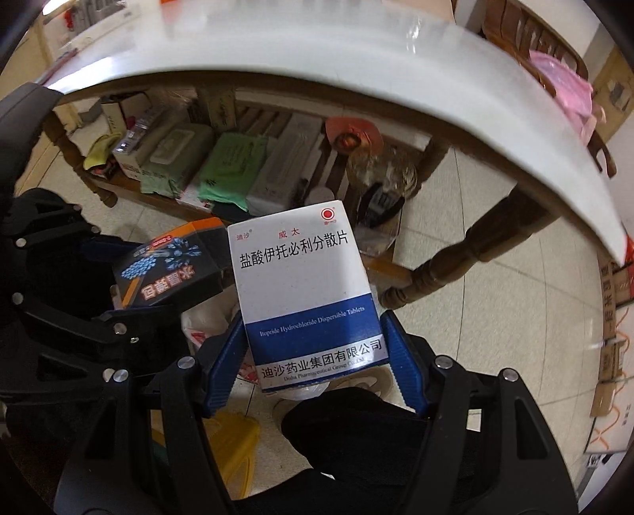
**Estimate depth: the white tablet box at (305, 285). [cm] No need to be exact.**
11 cm.

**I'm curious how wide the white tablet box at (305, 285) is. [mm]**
59 mm.

